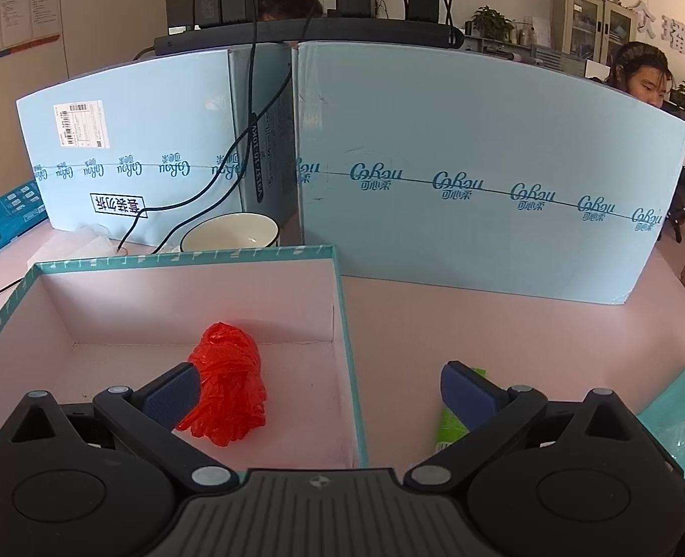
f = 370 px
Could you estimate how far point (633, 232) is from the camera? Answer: Its depth is about 34.6 centimetres.
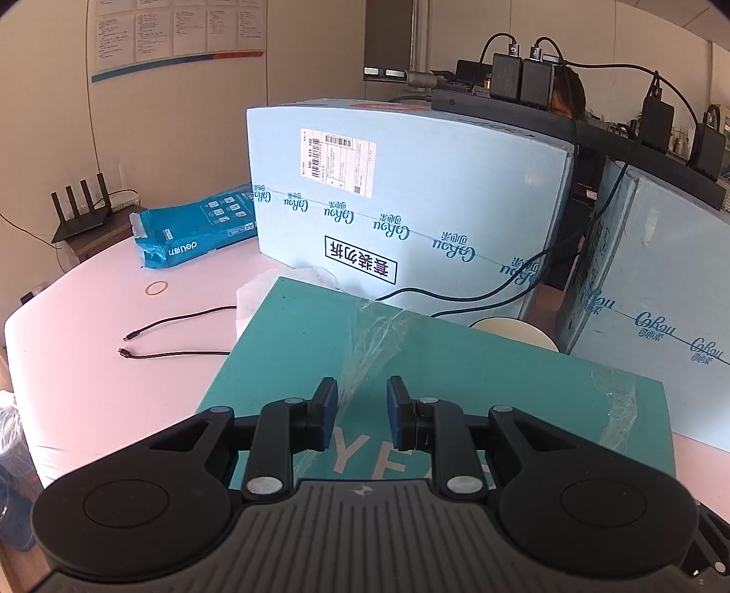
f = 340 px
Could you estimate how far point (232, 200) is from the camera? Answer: Its depth is about 67.0 centimetres.
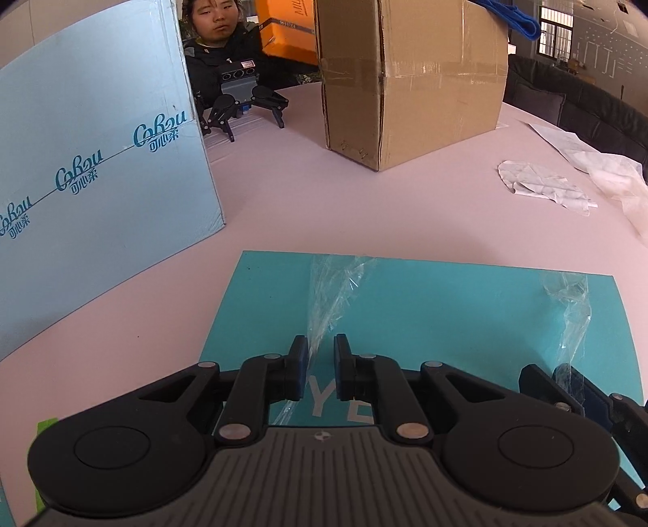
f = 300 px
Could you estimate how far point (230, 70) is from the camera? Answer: Its depth is about 49.2 centimetres.
